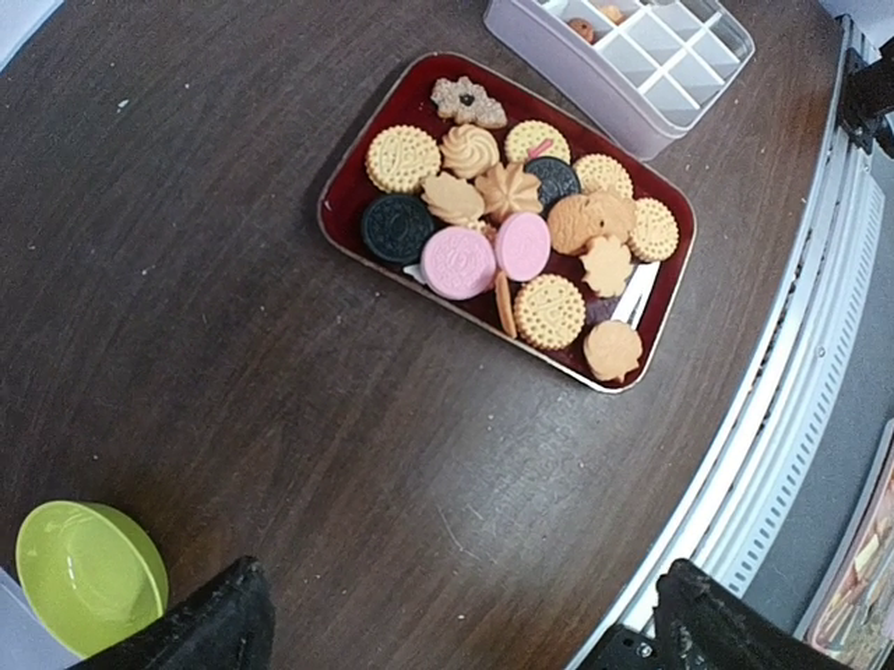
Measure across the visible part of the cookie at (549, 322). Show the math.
Real span ≈ 4.9 cm
Edge pixels: (549, 274), (549, 349)
Apparent span = 349 − 274 = 75 px
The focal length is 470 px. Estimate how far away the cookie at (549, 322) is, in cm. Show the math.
Depth = focal length × real span / apparent span = 470 × 4.9 / 75 = 30.7 cm
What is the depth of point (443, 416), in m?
0.294
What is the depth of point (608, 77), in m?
0.278
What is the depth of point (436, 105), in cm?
30.1
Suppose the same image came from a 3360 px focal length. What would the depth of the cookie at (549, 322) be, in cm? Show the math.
Depth = focal length × real span / apparent span = 3360 × 4.9 / 75 = 219.5 cm
